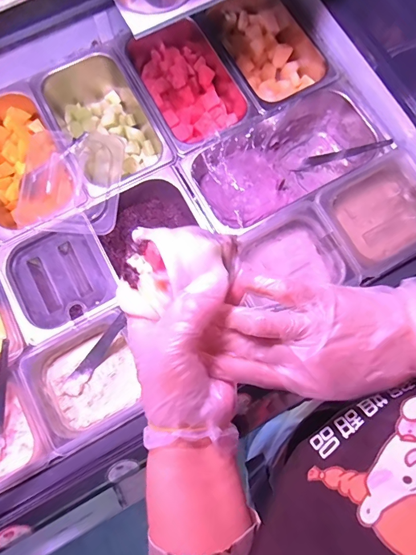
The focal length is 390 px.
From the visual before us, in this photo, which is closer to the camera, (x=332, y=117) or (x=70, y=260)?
(x=70, y=260)

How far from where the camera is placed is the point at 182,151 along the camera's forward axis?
0.654 m

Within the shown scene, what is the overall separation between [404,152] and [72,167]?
546 mm

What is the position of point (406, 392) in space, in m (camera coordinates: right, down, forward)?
(0.148, 0.086, 0.289)

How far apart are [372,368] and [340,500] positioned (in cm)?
9.1

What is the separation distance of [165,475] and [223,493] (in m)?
0.043

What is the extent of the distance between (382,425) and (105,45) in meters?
0.731

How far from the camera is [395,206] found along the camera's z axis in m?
0.657

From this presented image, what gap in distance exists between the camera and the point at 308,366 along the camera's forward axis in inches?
10.57

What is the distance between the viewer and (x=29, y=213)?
64.4 cm

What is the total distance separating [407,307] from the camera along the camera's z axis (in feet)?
0.906

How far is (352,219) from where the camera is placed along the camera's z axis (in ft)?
2.066

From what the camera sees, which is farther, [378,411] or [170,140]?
[170,140]

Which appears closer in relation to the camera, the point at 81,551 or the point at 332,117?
the point at 332,117

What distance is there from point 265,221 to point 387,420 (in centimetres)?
38.9

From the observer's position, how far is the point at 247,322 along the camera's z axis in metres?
0.278

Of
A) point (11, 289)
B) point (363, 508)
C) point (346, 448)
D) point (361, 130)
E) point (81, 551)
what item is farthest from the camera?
point (81, 551)

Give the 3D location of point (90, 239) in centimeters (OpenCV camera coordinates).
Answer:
(-18.9, -6.2, 62.5)

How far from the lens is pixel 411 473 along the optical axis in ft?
0.803

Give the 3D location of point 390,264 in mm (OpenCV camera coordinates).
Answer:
(285, -21, 606)

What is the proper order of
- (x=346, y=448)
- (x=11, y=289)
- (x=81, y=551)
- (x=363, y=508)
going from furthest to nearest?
(x=81, y=551) → (x=11, y=289) → (x=346, y=448) → (x=363, y=508)

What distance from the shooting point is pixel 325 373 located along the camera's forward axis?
27.2 centimetres

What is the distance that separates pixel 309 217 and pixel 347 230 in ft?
0.209
